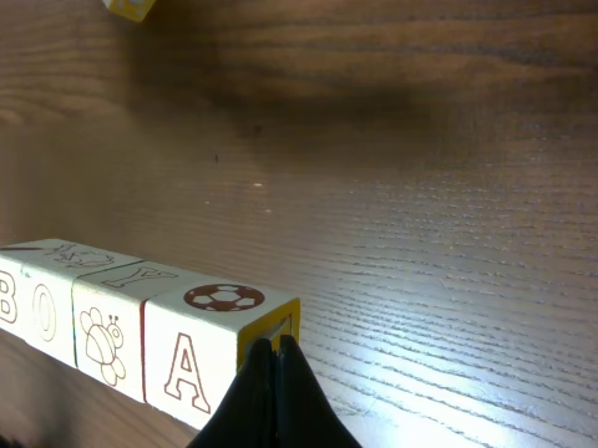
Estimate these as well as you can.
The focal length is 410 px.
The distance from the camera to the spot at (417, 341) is 21.2 centimetres.
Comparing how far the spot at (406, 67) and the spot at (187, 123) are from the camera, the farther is the spot at (187, 123).
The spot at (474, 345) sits 19.9 centimetres from the camera.
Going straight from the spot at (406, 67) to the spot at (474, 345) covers 13.8 centimetres.
